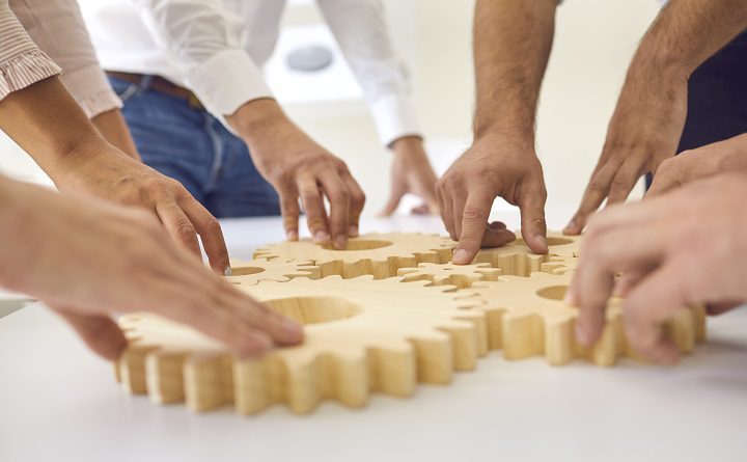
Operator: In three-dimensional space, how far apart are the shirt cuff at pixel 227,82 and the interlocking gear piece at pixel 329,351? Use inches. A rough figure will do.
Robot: Around 27 inches.
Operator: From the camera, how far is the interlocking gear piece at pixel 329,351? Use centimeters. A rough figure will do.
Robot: That's 68 centimeters.
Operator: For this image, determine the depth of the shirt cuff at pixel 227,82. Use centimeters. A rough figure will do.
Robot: Estimated at 130 centimeters.
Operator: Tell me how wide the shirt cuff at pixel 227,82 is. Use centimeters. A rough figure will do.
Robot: About 8 centimeters across.
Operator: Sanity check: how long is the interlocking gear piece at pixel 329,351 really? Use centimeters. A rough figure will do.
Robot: Roughly 25 centimeters at its longest.
